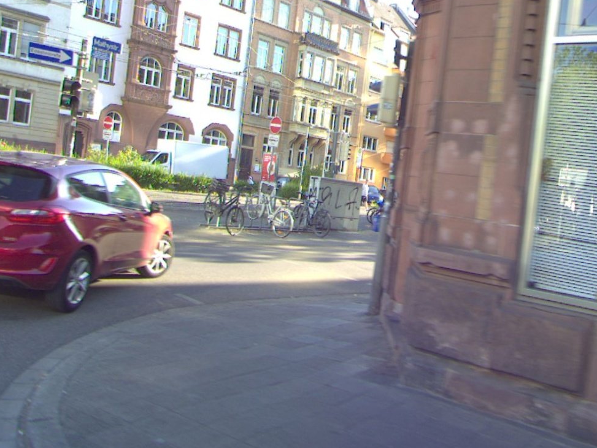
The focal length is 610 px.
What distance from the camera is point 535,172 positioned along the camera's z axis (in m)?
4.05

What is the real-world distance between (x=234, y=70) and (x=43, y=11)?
14446 mm

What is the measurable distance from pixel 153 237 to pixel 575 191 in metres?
5.78

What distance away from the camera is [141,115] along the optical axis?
143 feet

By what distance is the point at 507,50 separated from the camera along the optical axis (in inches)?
163

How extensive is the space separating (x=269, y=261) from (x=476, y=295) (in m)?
7.95

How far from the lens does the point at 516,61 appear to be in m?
4.11

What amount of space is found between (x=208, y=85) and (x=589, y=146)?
45344 millimetres

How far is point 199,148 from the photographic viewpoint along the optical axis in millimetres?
42269

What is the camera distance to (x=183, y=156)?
41449 millimetres

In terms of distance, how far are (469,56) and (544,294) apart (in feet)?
5.80

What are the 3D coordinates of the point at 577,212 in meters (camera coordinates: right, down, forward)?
(2.00, -0.07, 4.15)

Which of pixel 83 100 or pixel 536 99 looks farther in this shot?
pixel 83 100

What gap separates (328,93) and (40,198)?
50109 millimetres

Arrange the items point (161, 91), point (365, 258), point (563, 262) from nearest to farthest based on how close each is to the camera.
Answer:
point (563, 262), point (365, 258), point (161, 91)

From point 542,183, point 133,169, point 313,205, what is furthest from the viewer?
point 133,169

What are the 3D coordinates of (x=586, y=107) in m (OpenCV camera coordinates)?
(2.07, -0.80, 4.10)

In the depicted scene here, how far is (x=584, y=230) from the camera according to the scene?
433cm

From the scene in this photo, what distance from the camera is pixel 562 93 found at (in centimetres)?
423

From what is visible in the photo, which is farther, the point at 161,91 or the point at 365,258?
the point at 161,91

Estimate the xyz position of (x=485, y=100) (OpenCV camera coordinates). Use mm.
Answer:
(1368, -865, 4261)

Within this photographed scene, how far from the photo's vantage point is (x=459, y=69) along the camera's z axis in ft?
14.4

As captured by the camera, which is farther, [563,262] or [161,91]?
[161,91]
